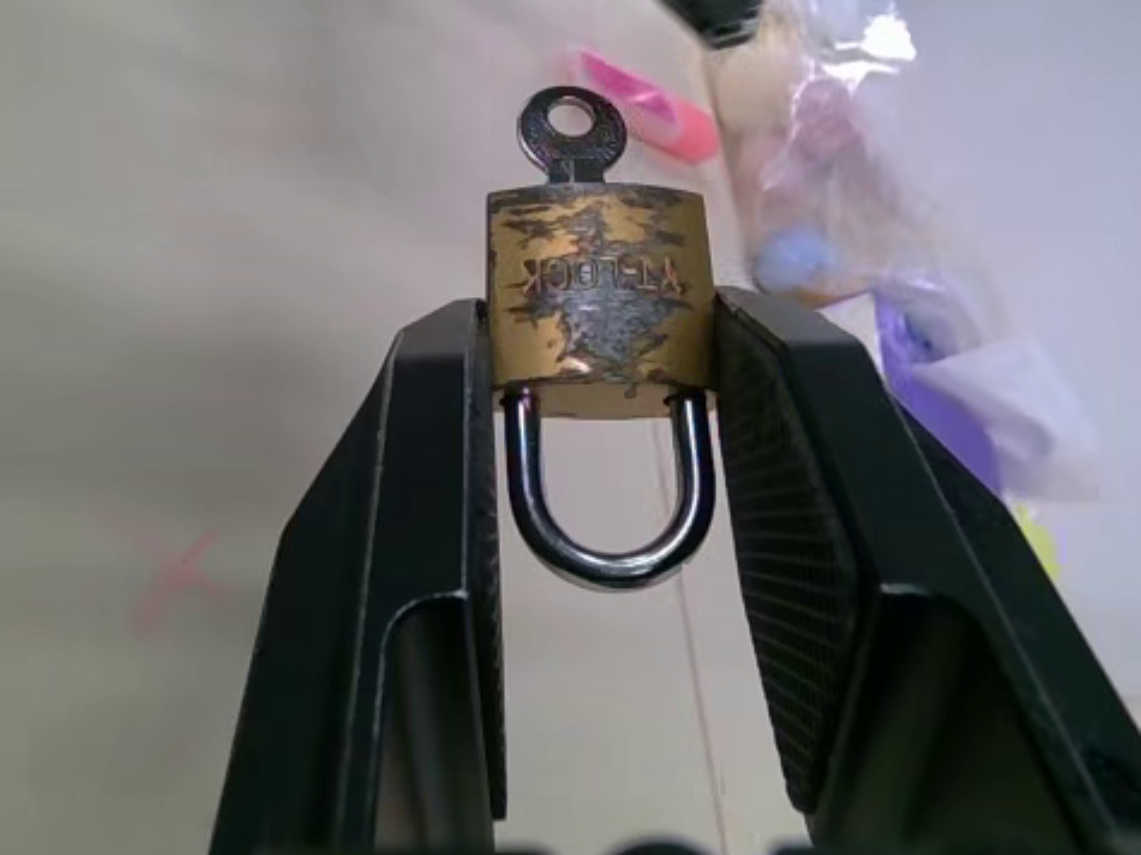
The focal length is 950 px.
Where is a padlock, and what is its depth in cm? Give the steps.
Pixel: (599, 294)
Endpoints: (491, 337), (709, 337)
Span in the image = 709 − 491 = 218 px
True span ≈ 2.2 cm
Distance from the camera = focal length × true span / span in the image = 950 × 2.2 / 218 = 9.6 cm
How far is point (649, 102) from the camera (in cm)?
46.8
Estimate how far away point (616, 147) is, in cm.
11.8
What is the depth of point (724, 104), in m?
0.523
